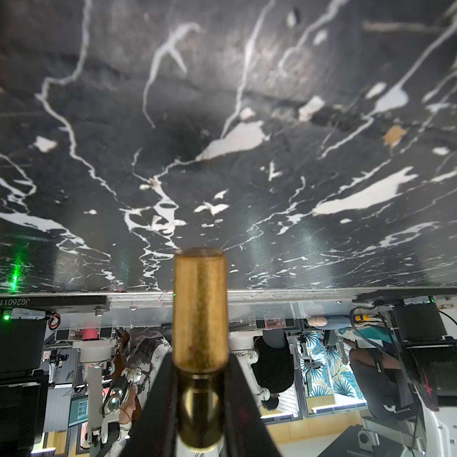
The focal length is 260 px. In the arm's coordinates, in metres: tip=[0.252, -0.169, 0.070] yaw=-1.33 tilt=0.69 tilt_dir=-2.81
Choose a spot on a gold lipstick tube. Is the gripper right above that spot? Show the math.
Gold lipstick tube: at (200, 313)
Spot straight below the gripper: (195, 213)
Offset right in the image ~ -0.001 m
Offset up in the image ~ 0.029 m (measured in the arm's xy plane; from this camera angle, the point appears below the landing spot)
Image right, in the arm's axes = (cos(yaw), sin(yaw)) = (cos(-1.33), sin(-1.33)) = (0.238, -0.971)
Image up, in the arm's axes = (-sin(yaw), cos(yaw)) = (0.971, 0.238)
Move = offset right * image right + offset up * image up = -0.001 * (0.238, -0.971) + 0.029 * (0.971, 0.238) = (0.028, 0.008) m
Target = tip + move = (0.252, -0.169) + (0.028, 0.008) = (0.280, -0.161) m
Length of the move = sqrt(0.028**2 + 0.008**2) = 0.029 m
Lined up (within 0.02 m)? 0.029 >= 0.02, so no
